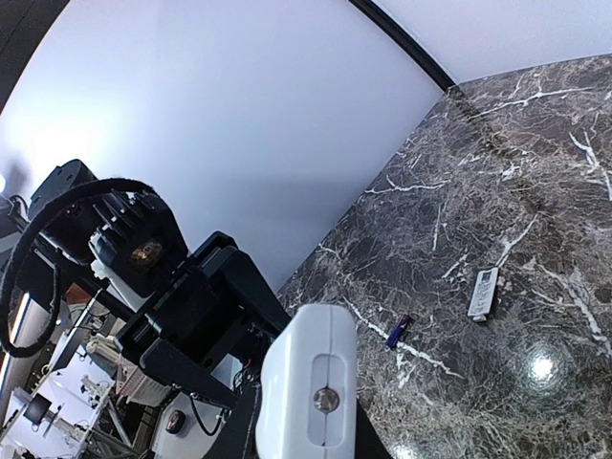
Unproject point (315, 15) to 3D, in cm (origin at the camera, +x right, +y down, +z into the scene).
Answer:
(4.4, -51.6, 67.3)

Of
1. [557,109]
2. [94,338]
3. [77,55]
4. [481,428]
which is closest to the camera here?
[481,428]

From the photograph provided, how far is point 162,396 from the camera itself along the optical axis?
3.118 ft

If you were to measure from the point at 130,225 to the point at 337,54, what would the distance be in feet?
2.399

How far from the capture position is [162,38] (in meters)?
0.645

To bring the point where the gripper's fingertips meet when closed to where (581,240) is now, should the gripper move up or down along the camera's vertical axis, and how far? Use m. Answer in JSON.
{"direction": "up", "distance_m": 0.043}

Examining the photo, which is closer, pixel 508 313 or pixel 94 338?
pixel 508 313

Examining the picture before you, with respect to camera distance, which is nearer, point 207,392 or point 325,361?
point 325,361

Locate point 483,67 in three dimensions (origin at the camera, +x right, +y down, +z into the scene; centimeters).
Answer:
(40.7, -35.5, 57.5)

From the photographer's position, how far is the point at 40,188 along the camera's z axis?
18.7 centimetres

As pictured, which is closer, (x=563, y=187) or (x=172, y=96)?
(x=563, y=187)

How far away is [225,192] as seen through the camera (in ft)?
2.462

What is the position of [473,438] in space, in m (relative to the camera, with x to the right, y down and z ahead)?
(0.135, 0.158, 0.189)

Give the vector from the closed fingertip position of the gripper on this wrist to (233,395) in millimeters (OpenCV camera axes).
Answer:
(-32, 32, 56)

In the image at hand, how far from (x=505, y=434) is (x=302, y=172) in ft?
2.176

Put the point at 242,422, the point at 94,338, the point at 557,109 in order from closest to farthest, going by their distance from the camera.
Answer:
the point at 242,422 → the point at 557,109 → the point at 94,338

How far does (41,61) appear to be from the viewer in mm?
610

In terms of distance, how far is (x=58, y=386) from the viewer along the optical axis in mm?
2767

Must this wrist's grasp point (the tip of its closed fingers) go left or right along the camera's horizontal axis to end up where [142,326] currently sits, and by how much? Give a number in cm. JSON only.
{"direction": "left", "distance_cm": 9.4}

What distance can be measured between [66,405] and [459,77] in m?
4.102

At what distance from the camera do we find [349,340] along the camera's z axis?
0.220 feet

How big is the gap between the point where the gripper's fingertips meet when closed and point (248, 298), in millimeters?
88

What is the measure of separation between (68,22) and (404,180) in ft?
3.029

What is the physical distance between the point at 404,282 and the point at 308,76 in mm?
536

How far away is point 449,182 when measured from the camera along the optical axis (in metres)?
0.457

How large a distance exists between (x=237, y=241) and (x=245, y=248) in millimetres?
25

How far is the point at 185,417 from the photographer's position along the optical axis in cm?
68.7
